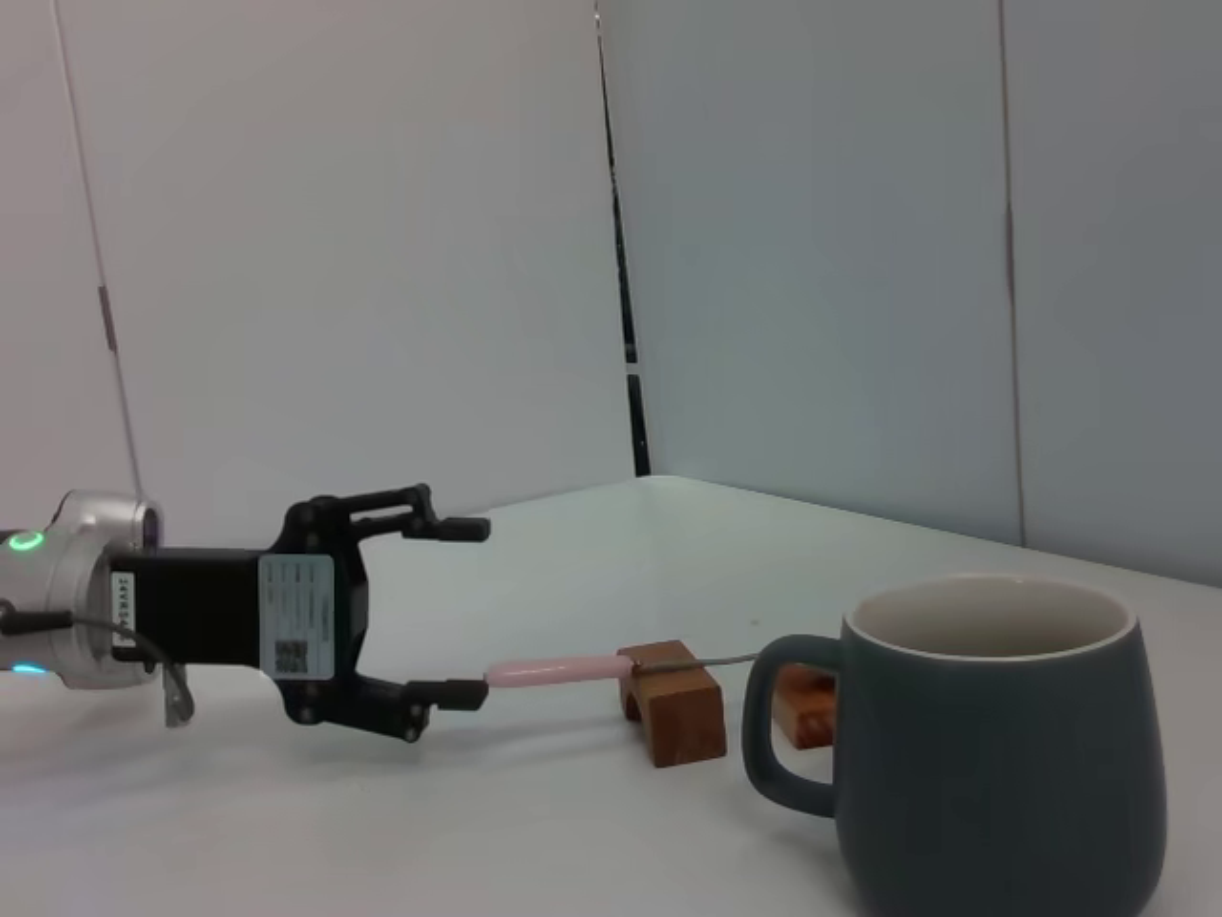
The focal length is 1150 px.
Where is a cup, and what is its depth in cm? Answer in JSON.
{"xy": [999, 791], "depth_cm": 30.3}
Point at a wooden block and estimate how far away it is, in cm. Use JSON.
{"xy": [676, 705], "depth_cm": 45.0}
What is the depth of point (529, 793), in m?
0.444
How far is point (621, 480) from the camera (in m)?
1.036
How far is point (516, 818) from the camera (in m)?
0.425
